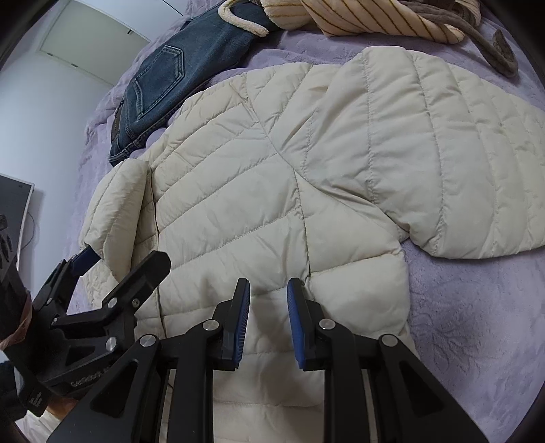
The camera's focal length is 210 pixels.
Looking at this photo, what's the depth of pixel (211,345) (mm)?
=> 68 millimeters
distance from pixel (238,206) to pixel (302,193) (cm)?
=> 4.9 centimeters
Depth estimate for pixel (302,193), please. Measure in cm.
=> 12.2 centimeters
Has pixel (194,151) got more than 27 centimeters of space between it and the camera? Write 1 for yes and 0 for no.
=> 0
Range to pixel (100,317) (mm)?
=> 76 millimeters
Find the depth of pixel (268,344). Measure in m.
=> 0.111 meters
